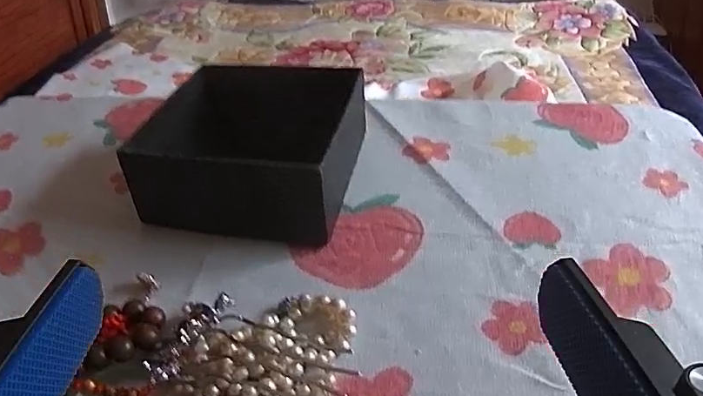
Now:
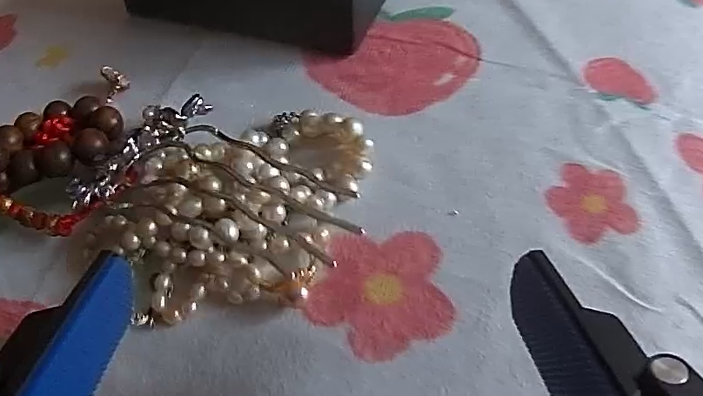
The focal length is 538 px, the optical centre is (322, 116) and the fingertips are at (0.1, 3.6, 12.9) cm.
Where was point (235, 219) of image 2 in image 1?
[271, 377]
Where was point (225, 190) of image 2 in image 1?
[259, 358]
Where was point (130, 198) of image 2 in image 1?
[190, 372]
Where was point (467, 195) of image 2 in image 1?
[425, 338]
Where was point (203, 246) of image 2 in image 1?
out of view
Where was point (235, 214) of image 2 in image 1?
[271, 374]
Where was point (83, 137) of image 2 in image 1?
[140, 331]
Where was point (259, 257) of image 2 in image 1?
out of view
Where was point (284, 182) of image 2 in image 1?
[298, 348]
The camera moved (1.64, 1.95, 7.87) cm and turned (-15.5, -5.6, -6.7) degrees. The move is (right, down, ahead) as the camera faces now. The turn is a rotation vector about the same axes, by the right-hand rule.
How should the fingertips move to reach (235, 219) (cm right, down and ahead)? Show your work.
Same point in image 1: (271, 377)
Lens distortion: too large to triangulate
Depth by eye ≈ 15.5 cm
Right of the camera = (x - centre x) * depth / focal length = (235 - 322) * 15.5 / 538 = -2.5 cm
Down from the camera = (y - centre y) * depth / focal length = (219 - 116) * 15.5 / 538 = 3.0 cm
Offset = (right, down, depth) - fingertips = (-2.5, 3.0, 15.5) - (0.1, 3.6, 12.9) = (-2.6, -0.6, 2.6) cm
Is that point where the fingertips would close? no
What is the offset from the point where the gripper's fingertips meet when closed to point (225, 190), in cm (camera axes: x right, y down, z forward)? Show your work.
Same point in image 1: (259, 358)
Lens distortion: too large to triangulate
Depth by eye ≈ 16.4 cm
Right of the camera = (x - centre x) * depth / focal length = (225 - 322) * 16.4 / 538 = -3.0 cm
Down from the camera = (y - centre y) * depth / focal length = (190 - 116) * 16.4 / 538 = 2.3 cm
Offset = (right, down, depth) - fingertips = (-3.0, 2.3, 16.4) - (0.1, 3.6, 12.9) = (-3.1, -1.3, 3.5) cm
Is that point where the fingertips would close? no
